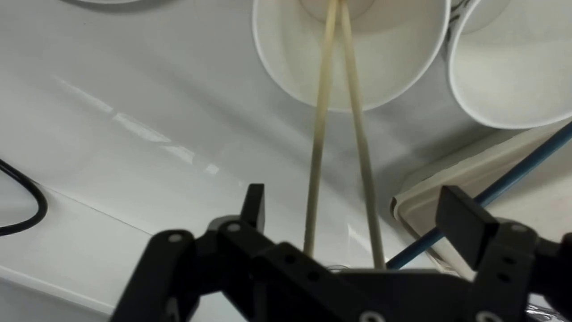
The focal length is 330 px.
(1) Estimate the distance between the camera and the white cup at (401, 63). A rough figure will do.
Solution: 17cm
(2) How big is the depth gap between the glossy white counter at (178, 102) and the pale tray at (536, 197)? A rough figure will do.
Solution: 6cm
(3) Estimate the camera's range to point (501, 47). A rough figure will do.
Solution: 22cm
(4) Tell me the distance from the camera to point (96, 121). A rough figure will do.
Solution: 34cm
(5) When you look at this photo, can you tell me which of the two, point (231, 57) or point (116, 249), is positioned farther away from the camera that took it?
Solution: Point (116, 249)
